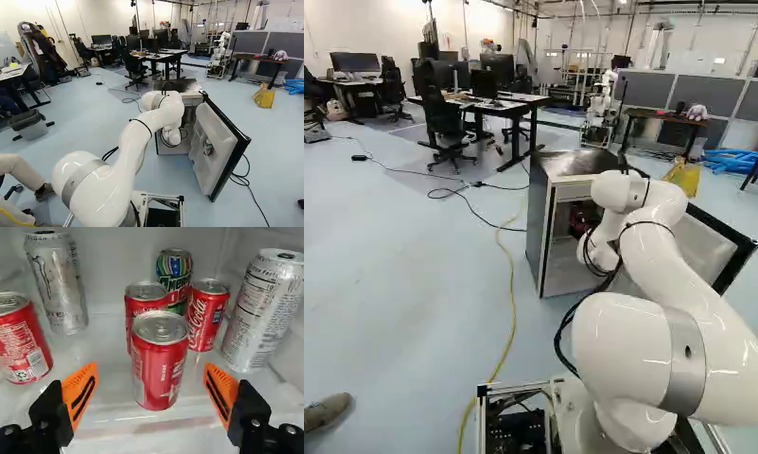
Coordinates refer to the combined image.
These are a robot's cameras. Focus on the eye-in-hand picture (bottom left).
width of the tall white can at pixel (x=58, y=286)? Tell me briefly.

Around 6.0 cm across.

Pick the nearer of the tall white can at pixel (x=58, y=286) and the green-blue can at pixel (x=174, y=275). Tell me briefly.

Pretty sure it's the tall white can.

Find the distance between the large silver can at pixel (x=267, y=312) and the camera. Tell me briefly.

20.7 cm or so.

